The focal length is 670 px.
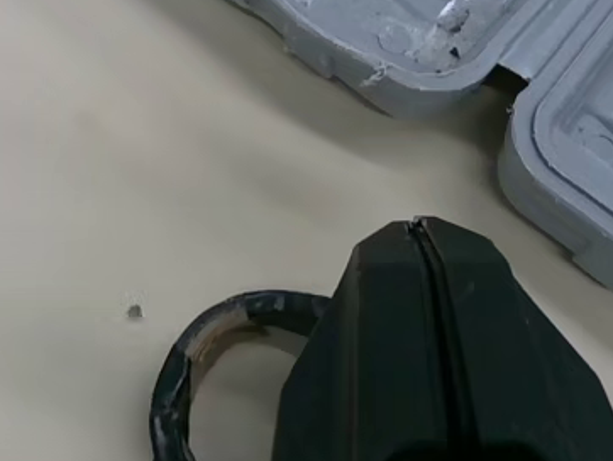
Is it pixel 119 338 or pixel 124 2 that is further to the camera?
pixel 124 2

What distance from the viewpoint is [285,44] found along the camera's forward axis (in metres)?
0.154

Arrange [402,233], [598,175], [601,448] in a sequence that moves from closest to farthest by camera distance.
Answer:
[601,448], [402,233], [598,175]

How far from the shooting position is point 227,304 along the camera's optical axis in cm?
12.4

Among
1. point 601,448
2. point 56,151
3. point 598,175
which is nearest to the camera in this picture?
point 601,448

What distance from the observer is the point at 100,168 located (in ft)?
0.491

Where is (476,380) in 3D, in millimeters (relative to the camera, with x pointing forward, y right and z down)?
(60, 15, 14)

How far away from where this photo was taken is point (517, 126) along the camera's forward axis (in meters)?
0.131

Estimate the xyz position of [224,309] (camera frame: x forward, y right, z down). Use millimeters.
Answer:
(123, -15, 14)

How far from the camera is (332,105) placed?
0.506ft

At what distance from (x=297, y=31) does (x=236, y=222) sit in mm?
43

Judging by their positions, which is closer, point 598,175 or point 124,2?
point 598,175

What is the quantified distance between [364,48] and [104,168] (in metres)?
0.064

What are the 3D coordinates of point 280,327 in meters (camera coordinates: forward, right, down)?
(0.126, -0.005, 0.018)

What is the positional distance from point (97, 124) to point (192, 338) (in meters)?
0.060

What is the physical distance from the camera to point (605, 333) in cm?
13.3

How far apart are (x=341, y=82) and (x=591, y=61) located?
2.26 inches

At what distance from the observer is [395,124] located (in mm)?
153

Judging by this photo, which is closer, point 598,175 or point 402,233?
point 402,233

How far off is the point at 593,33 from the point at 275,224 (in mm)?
84

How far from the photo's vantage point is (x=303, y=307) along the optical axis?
4.81 inches

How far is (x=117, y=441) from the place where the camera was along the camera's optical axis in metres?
0.127

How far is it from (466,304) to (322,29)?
0.088m
